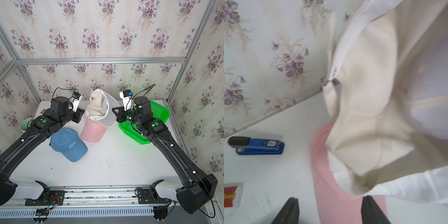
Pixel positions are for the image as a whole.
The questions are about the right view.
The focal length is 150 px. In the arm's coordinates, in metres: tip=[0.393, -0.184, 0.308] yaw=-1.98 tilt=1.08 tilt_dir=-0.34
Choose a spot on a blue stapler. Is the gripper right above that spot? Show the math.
Blue stapler: at (257, 145)
Where the gripper would land: (346, 220)
Offset right in the image ≈ -0.244 m
Offset up in the image ≈ 0.170 m
Image right, in the arm's axes = (cos(yaw), sin(yaw)) = (cos(-1.98), sin(-1.98)) = (-0.398, -0.917)
Image up, in the arm's axes = (-sin(yaw), cos(yaw)) = (0.917, -0.398)
Move = offset right · image right + offset up · image up = -0.244 · (-0.398, -0.917) + 0.170 · (0.917, -0.398) = (0.253, 0.156) m
New position = tip + move = (0.393, -0.184) + (0.253, 0.156) = (0.646, -0.028) m
Distance to move = √(0.253² + 0.156²) = 0.297 m
Lined up (within 0.02 m)? 0.297 ≥ 0.02, so no
